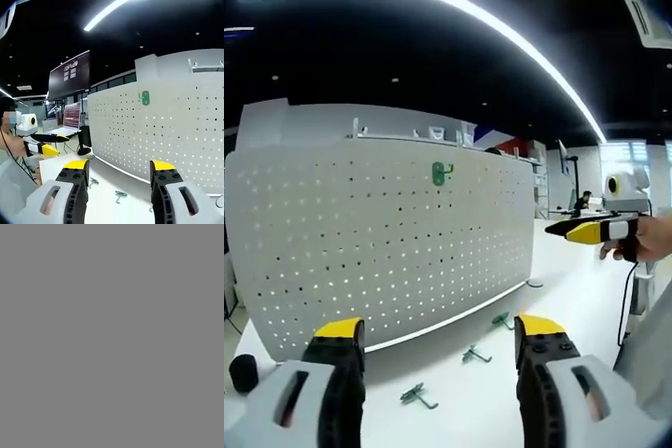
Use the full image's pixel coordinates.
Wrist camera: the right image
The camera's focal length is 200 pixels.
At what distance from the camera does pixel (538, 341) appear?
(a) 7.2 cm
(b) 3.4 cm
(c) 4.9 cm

a

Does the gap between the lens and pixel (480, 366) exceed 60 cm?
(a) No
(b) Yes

a

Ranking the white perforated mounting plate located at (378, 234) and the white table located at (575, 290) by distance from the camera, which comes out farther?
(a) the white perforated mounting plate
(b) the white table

b

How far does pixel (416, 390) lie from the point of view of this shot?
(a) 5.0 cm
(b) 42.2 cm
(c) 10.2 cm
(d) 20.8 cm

d

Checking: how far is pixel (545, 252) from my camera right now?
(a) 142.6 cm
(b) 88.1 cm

b

